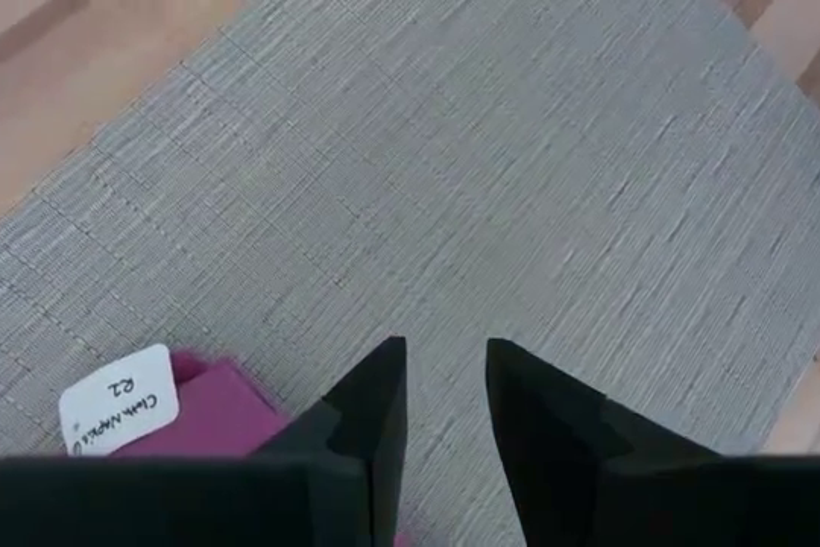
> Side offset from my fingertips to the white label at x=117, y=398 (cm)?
Around 13 centimetres to the left.
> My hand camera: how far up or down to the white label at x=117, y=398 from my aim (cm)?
Around 6 centimetres down, I think.
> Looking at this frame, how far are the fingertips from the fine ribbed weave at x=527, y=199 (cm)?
About 17 centimetres from the fine ribbed weave at x=527, y=199.
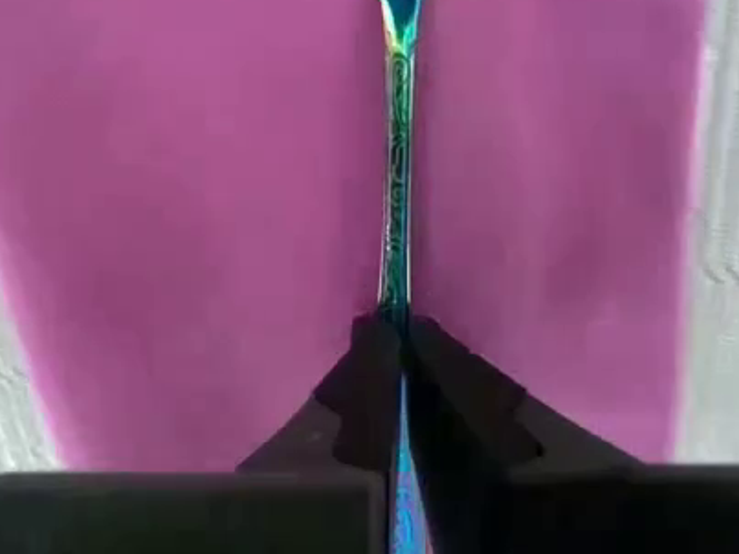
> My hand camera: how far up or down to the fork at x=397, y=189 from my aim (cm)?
Around 3 centimetres up, I think.
